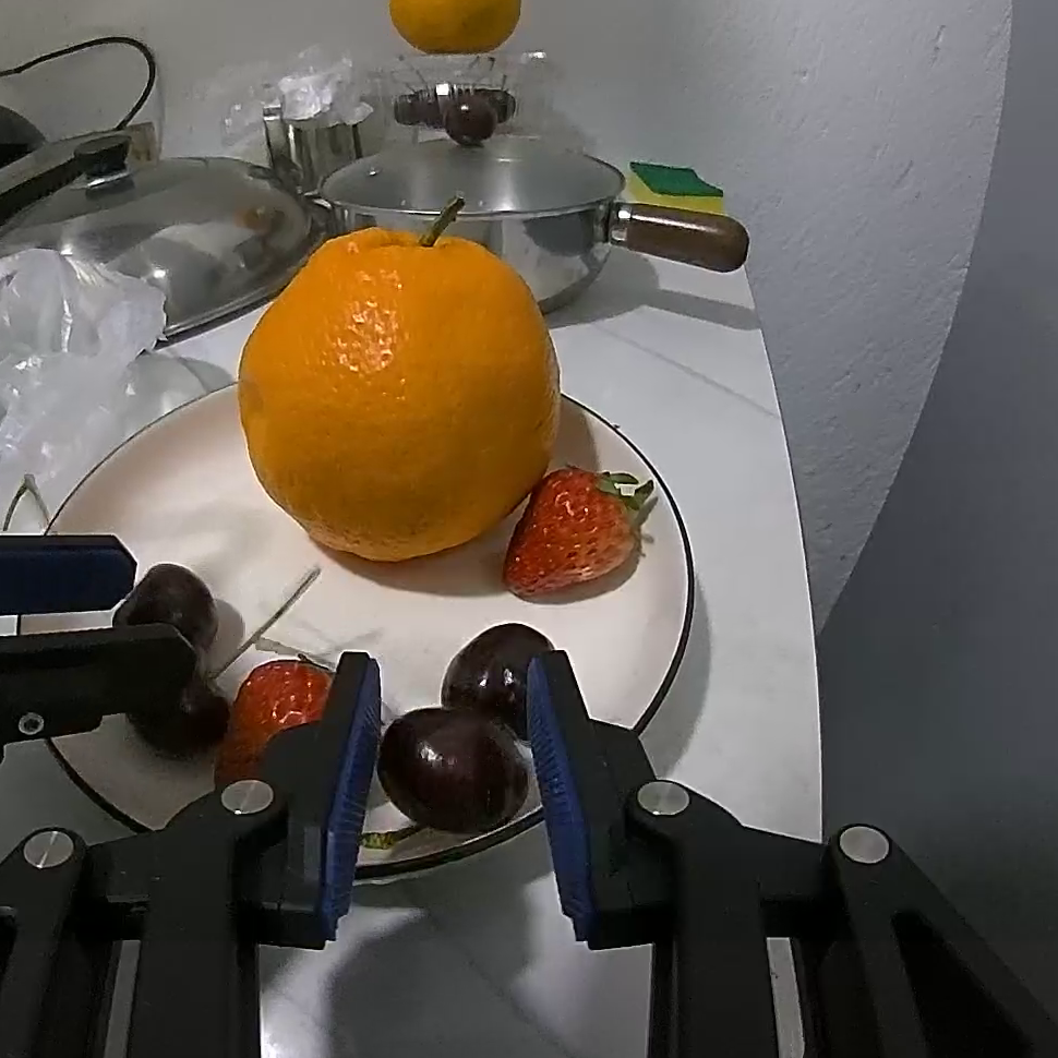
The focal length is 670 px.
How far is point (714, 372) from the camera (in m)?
0.303
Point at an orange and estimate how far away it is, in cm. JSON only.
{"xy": [397, 383], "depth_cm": 15.1}
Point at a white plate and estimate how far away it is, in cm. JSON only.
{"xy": [173, 492], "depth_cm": 22.1}
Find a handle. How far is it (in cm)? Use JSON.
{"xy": [707, 241], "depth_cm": 29.9}
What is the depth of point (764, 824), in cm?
14.2
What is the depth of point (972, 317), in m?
0.324
